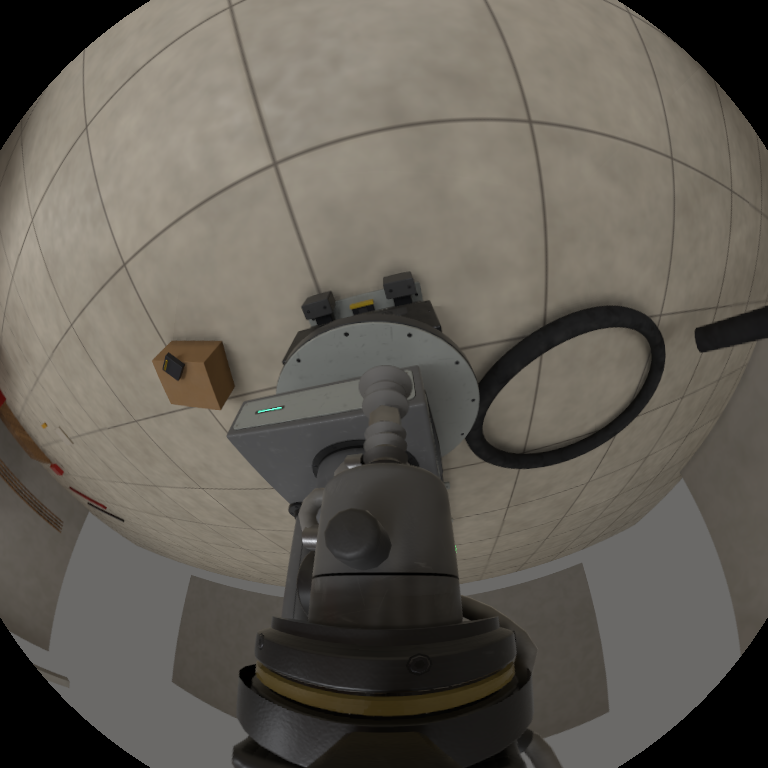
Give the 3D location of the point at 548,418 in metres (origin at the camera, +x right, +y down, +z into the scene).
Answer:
(0.657, 0.138, 0.939)

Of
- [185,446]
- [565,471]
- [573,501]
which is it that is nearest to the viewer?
[185,446]

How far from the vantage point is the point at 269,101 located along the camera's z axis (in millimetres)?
324

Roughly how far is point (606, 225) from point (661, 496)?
4150 mm

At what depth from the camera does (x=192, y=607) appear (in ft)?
16.115

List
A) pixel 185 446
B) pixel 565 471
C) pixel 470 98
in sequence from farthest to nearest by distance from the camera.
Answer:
1. pixel 565 471
2. pixel 185 446
3. pixel 470 98

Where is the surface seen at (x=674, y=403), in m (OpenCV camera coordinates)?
(1.715, 0.115, 0.929)

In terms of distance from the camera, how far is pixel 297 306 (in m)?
0.663

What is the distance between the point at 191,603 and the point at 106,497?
22.286ft

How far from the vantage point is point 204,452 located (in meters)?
1.079

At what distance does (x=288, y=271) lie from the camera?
60.3 cm

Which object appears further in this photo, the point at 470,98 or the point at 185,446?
the point at 185,446

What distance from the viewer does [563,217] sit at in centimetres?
49.2

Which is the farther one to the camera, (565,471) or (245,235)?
(565,471)

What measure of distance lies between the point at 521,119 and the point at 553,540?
10.785 ft

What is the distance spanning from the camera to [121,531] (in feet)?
11.741

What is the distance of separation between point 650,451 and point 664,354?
3.789ft

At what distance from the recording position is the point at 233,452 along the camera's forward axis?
1.063 meters

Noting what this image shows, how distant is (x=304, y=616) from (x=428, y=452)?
1.112 feet

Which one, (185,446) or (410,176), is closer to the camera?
(410,176)

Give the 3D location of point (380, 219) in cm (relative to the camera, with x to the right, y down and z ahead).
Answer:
(-0.8, -37.0, 53.2)

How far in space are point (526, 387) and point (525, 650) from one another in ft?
3.025

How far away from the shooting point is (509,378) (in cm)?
72.2
